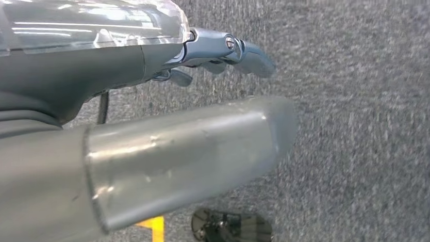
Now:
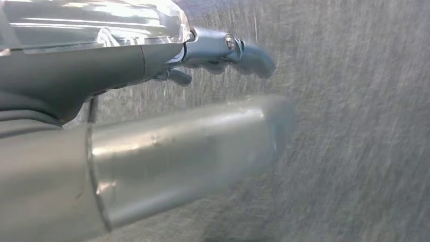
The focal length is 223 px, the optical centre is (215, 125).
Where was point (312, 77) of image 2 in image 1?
[365, 79]
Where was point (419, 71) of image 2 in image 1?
out of view
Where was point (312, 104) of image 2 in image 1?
[363, 110]
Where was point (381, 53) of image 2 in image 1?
out of view
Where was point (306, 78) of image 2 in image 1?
[358, 80]
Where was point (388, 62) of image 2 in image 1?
out of view
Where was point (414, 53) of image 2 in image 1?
out of view
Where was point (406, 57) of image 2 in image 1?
out of view
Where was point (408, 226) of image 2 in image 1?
out of view
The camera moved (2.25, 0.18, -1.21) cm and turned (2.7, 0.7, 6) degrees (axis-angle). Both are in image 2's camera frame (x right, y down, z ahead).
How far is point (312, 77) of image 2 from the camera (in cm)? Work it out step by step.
In image 1: (365, 79)
Lens distortion: small
With the camera's turn undone = (365, 79) rotated by (-2.7, -0.7, -6) degrees = (355, 75)
Shift in x = 355 - 312 = 43 px
Pixels from centre = 355 - 215 = 140 px
Depth = (focal length * move right - pixels from centre * move ahead) / shift = (223 * 2.25 - 140 * (-1.21)) / 43 = (501.75 - (-169.4)) / 43 = 671.15 / 43 = 15.6 cm
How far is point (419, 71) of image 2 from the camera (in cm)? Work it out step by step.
In image 1: out of view, so can't triangulate
Depth ≈ 13.2 cm
